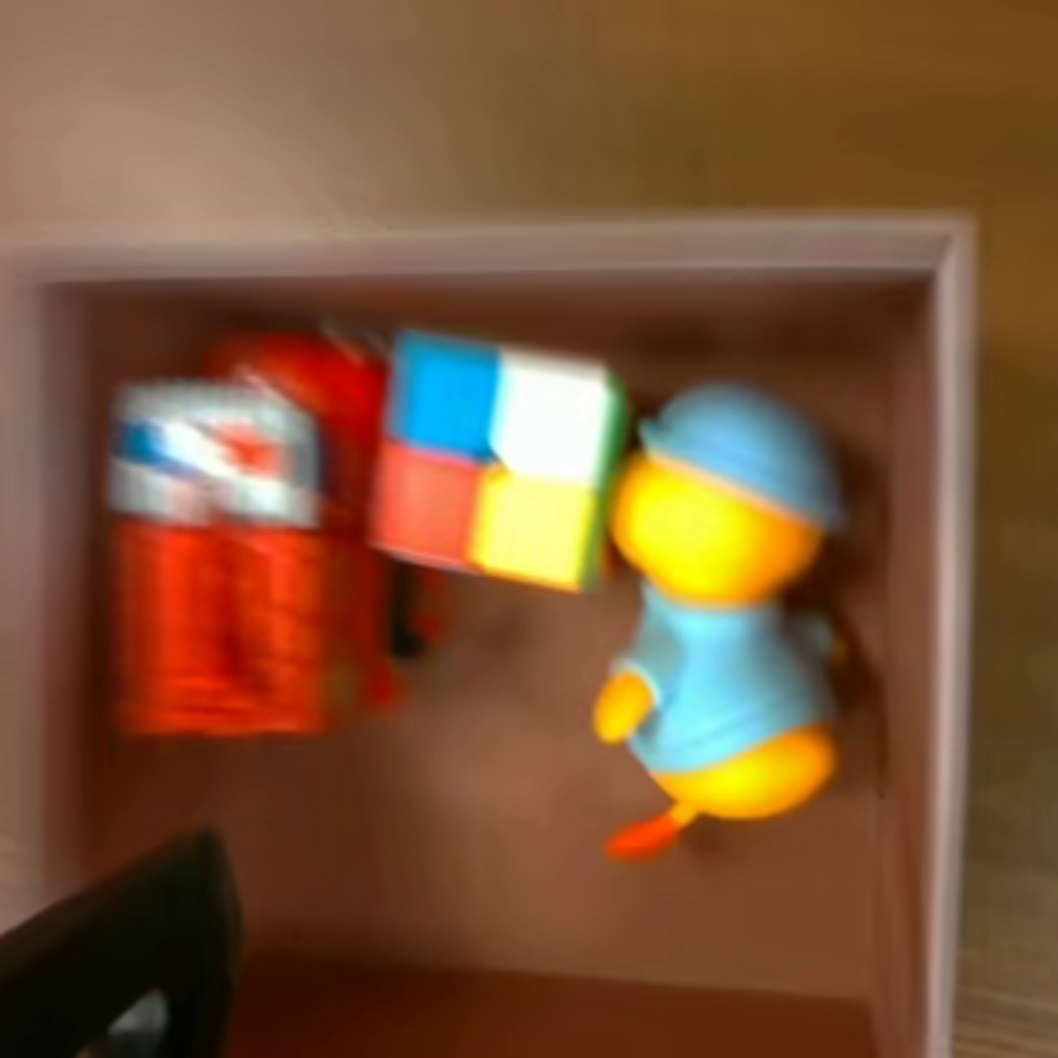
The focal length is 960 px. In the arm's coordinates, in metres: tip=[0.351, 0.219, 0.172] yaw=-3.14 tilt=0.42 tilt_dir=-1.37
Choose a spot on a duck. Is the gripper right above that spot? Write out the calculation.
Duck: pixel (715, 703)
Where the gripper would land: (717, 663)
Error right in the picture ≈ -0.001 m
Error up in the picture ≈ -0.009 m
Picture right, in the arm's axes = (cos(yaw), sin(yaw)) = (cos(-3.14), sin(-3.14)) = (-1.000, -0.002)
Picture up, in the arm's axes = (-sin(yaw), cos(yaw)) = (0.002, -1.000)
Move = error right · picture right + error up · picture up = -0.001 · (-1.000, -0.002) + (-0.009) · (0.002, -1.000) = (0.001, 0.009) m
Goal = tip + move = (0.351, 0.219) + (0.001, 0.009) = (0.352, 0.228) m
Distance to move = √(0.001² + 0.009²) = 0.009 m
Lined up (within 0.02 m)? 0.009 < 0.02, so yes
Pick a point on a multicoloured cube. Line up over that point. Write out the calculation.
Multicoloured cube: pixel (506, 415)
Where the gripper would land: (717, 663)
Error right in the picture ≈ -0.051 m
Error up in the picture ≈ 0.059 m
Picture right, in the arm's axes = (cos(yaw), sin(yaw)) = (cos(-3.14), sin(-3.14)) = (-1.000, -0.002)
Picture up, in the arm's axes = (-sin(yaw), cos(yaw)) = (0.002, -1.000)
Move = error right · picture right + error up · picture up = -0.051 · (-1.000, -0.002) + 0.059 · (0.002, -1.000) = (0.051, -0.059) m
Goal = tip + move = (0.351, 0.219) + (0.051, -0.059) = (0.402, 0.160) m
Distance to move = √(0.051² + (-0.059)²) = 0.078 m
Already lined up (within 0.02 m)? 0.078 ≥ 0.02, so no
